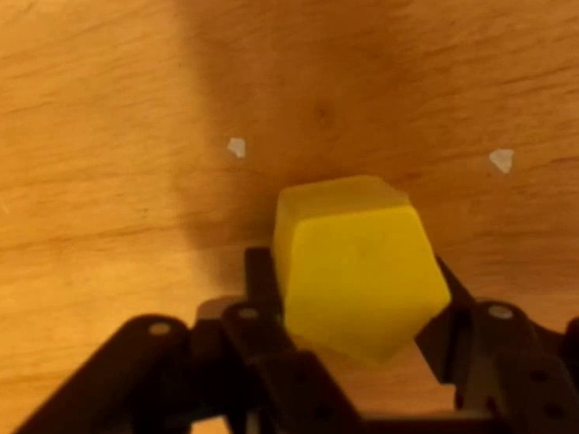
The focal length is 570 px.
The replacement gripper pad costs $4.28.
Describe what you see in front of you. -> I see a yellow block with flat, angled faces between the dark fingers of my gripper. Below it is a warm brown wood-grain surface with a couple of small pale marks and a soft shadow across it.
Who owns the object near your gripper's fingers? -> I can't tell from the photo who owns it.
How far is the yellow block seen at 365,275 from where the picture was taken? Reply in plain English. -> Maybe 14 centimeters.
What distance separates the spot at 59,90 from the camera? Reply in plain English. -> Estimated at 17 centimeters.
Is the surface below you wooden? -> Yes, the surface looks like wood with visible grain.
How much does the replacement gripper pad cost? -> The replacement gripper pad costs $4.28.
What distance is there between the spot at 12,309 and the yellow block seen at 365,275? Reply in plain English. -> They're about 13 centimeters apart.
